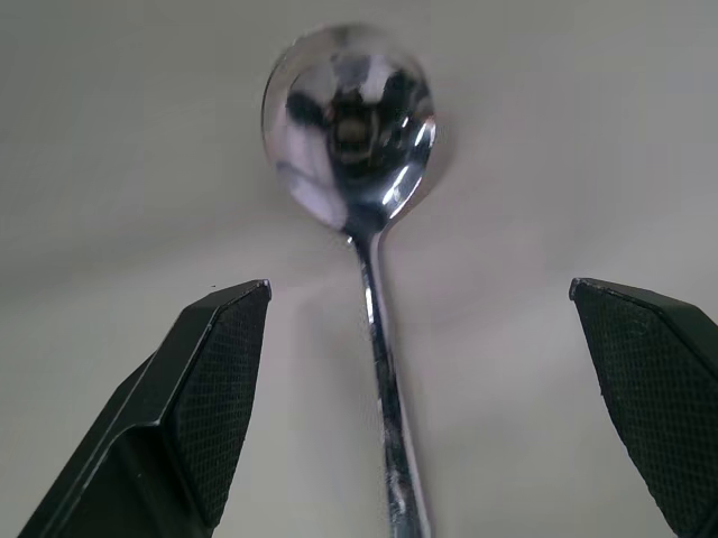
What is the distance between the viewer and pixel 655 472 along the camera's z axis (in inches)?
2.88

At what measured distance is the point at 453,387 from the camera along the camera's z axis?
0.359 ft

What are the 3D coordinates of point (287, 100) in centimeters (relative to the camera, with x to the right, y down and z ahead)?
(-1.6, -4.1, 10.8)

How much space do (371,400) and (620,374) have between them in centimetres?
5.4

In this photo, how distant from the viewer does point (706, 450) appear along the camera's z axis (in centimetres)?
6.3

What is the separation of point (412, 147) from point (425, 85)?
0.055ft

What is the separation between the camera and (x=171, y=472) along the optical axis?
0.198 ft

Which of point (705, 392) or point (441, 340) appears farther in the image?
point (441, 340)

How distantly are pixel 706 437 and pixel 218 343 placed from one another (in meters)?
0.074

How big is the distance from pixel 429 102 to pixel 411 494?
0.096m

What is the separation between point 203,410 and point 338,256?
0.195ft

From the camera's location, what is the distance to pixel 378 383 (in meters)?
0.109

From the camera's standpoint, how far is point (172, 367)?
2.51 inches

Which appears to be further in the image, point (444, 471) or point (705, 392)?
point (444, 471)

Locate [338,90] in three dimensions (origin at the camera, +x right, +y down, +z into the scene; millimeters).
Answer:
(-3, -42, 104)

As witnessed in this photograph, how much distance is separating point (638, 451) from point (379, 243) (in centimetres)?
7.1

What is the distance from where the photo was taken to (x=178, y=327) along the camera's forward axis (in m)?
0.071

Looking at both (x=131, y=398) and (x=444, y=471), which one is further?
(x=444, y=471)

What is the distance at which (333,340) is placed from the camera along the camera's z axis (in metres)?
0.112

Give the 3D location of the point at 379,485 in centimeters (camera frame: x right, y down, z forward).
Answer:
(0.6, 5.0, 10.2)

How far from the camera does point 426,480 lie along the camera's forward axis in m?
0.103
